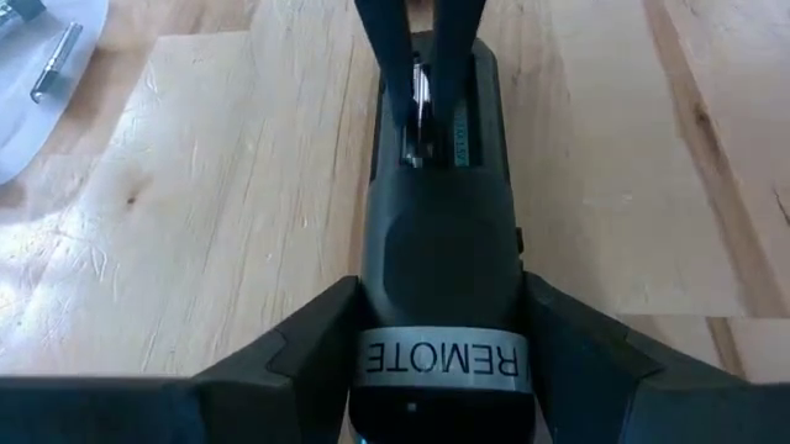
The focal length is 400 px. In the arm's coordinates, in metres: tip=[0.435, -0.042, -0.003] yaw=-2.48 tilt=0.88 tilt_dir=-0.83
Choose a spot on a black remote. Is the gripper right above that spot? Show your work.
Black remote: pixel (438, 247)
Where the gripper would land: (434, 294)
Gap right in the image ≈ 0.002 m
Gap up in the image ≈ 0.005 m
Image right, in the arm's axes = (cos(yaw), sin(yaw)) = (cos(-2.48), sin(-2.48)) = (-0.789, -0.614)
Image up, in the arm's axes = (-sin(yaw), cos(yaw)) = (0.614, -0.789)
Move = gap right * image right + gap up * image up = 0.002 * (-0.789, -0.614) + 0.005 * (0.614, -0.789) = (0.001, -0.005) m
Goal = tip + move = (0.435, -0.042) + (0.001, -0.005) = (0.436, -0.047) m
Length of the move = sqrt(0.001^2 + (-0.005)^2) = 0.005 m
Lined up (within 0.02 m)? 0.005 < 0.02, so yes
